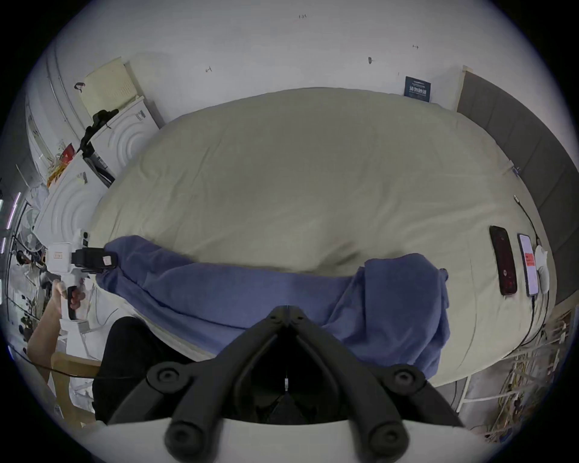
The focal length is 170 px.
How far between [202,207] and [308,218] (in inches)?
8.74

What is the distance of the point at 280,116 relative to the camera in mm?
507

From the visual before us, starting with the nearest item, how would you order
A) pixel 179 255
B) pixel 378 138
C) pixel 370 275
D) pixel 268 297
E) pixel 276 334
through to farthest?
pixel 276 334
pixel 370 275
pixel 268 297
pixel 179 255
pixel 378 138

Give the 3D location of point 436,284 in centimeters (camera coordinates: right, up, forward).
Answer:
(14.6, -5.2, 12.4)

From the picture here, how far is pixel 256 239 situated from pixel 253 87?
3.575ft

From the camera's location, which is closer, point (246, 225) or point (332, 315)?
point (332, 315)

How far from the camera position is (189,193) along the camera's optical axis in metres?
0.359

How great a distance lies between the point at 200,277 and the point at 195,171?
322 millimetres

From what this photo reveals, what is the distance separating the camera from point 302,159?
351mm

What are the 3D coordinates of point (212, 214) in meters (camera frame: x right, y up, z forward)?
(-0.150, 0.034, 0.311)

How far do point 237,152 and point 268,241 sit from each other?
29.1cm

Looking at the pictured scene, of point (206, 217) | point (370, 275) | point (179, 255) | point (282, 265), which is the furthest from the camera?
point (206, 217)

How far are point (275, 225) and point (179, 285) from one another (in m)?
0.181

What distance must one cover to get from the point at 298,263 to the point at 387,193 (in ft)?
0.665

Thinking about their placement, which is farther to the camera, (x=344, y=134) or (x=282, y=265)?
(x=344, y=134)

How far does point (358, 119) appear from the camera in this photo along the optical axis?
0.430 meters

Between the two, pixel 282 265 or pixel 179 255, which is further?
pixel 179 255

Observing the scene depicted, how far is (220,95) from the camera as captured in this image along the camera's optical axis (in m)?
0.866

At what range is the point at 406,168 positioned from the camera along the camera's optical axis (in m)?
0.297

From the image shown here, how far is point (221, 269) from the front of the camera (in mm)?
228

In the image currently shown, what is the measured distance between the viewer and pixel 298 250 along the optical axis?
0.816ft

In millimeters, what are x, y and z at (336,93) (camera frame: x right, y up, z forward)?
(226, 668, 632)

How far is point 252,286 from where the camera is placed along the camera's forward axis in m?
0.211
